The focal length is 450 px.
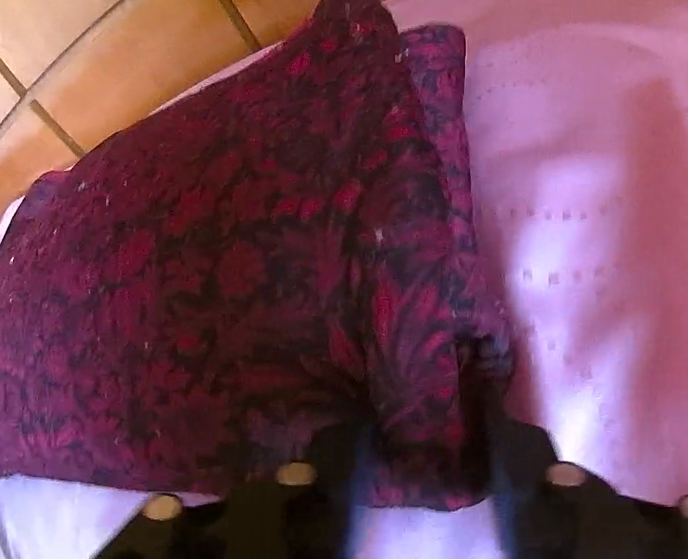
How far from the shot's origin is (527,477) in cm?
7.0

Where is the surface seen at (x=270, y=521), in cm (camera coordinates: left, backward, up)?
(1.4, -6.6, -4.0)

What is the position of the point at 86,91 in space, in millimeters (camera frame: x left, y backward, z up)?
(424, -579, 290)

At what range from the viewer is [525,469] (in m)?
0.072

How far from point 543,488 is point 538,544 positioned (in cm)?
1.1

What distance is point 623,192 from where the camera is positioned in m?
0.172

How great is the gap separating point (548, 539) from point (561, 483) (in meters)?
0.011

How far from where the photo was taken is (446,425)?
0.335 ft

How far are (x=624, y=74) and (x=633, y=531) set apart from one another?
0.260m

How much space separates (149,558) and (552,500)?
69 mm

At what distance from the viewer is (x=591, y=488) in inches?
2.51

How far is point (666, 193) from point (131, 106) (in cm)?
70.6

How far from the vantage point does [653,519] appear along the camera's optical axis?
2.18 inches

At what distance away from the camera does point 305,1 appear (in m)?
0.482

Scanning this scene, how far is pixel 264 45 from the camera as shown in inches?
21.10

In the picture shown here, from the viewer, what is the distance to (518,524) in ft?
0.207

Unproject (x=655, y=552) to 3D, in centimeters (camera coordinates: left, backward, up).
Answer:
(-5.1, -5.2, -4.9)
